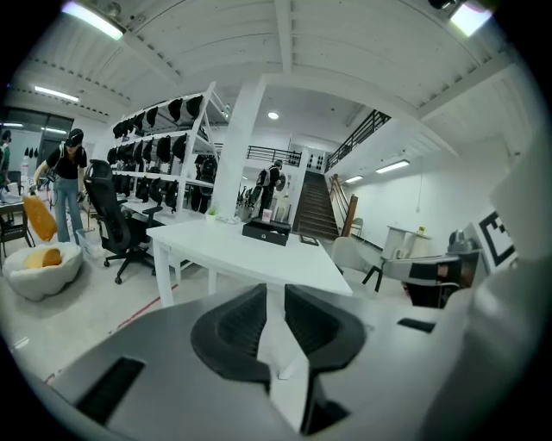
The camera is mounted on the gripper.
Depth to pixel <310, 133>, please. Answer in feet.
Roughly 18.6 feet.

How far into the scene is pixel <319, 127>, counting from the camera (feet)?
Roughly 17.8 feet.

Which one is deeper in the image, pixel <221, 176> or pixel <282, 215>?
Pixel <282, 215>.

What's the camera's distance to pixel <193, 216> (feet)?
Roughly 4.7 feet.

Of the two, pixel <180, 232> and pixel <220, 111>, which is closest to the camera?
Pixel <180, 232>.

